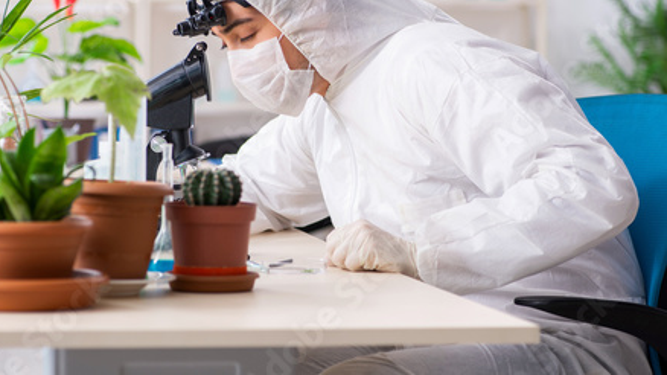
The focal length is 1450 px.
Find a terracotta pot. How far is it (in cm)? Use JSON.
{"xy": [15, 247], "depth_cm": 128.7}
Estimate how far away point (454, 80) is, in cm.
174.9
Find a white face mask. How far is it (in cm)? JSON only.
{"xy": [270, 78], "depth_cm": 197.3}
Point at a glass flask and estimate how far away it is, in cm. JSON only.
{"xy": [165, 229], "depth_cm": 147.7}
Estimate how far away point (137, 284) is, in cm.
137.3
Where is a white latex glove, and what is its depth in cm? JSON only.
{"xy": [370, 250], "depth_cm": 157.5}
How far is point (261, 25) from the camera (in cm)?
197.8
